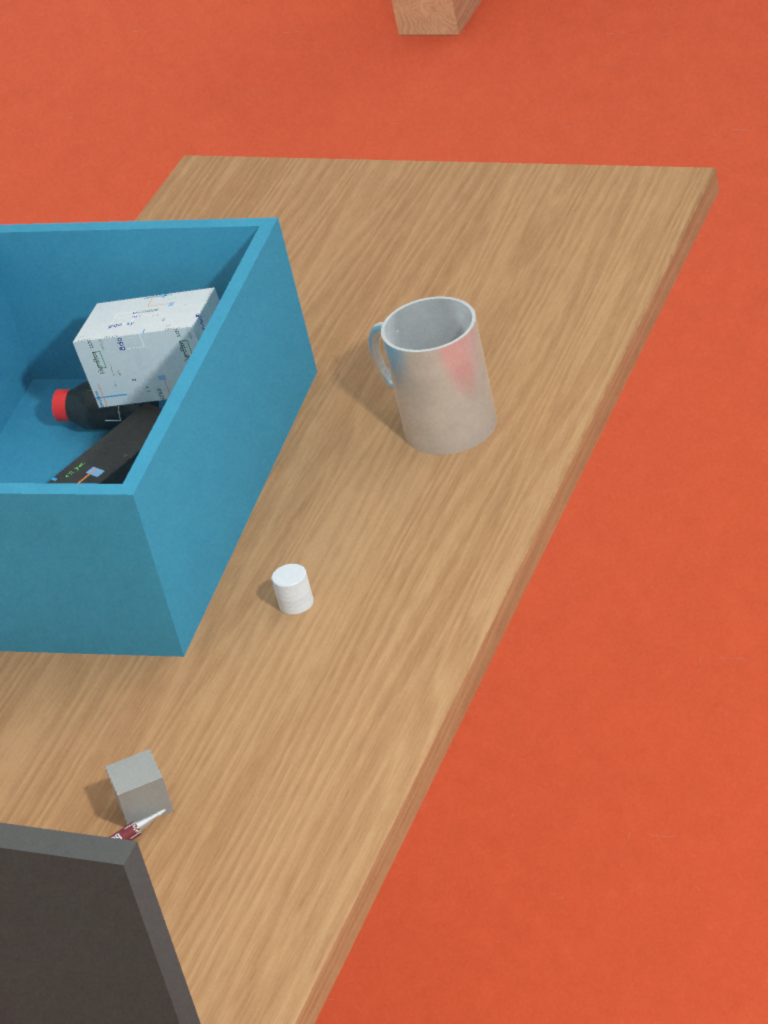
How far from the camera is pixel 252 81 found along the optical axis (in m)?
4.609

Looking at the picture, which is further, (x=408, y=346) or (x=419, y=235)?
(x=419, y=235)

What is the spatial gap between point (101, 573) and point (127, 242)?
40.4 cm

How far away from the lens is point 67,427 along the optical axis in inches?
98.70

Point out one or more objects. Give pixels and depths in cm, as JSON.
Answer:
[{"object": "cylinder", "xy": [292, 589], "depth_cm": 220.9}, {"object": "mug", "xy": [436, 374], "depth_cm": 231.0}]

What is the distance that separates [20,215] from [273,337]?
6.846 feet

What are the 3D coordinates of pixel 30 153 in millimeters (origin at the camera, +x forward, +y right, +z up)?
(4559, -600, 608)

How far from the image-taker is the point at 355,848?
1993mm

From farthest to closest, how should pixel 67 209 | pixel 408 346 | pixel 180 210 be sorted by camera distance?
pixel 67 209 > pixel 180 210 > pixel 408 346

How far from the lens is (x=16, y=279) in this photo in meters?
2.511

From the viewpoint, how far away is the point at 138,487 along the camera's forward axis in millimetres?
2119

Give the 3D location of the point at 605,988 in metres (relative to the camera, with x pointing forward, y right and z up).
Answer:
(2.834, 0.234, -0.503)

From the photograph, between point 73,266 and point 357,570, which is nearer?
point 357,570

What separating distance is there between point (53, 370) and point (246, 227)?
0.926 feet

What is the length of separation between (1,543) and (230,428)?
236 millimetres

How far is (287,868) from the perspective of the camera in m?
1.990

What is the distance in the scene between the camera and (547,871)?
298.6cm

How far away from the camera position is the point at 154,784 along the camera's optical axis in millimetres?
2043
